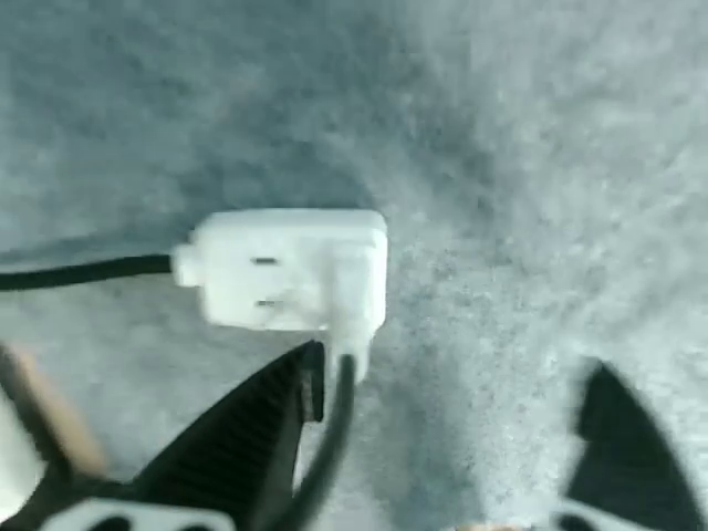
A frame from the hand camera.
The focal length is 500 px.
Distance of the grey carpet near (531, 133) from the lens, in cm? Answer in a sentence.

The photo places the grey carpet near (531, 133) at a depth of 12.6 centimeters.

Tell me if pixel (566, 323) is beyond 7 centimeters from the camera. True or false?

True.

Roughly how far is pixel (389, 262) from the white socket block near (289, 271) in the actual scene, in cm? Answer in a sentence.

Pixel (389, 262) and the white socket block near (289, 271) are 3.2 centimeters apart.

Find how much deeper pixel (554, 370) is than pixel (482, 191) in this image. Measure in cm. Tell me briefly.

Depth-wise, pixel (554, 370) exceeds pixel (482, 191) by 3.0 centimeters.

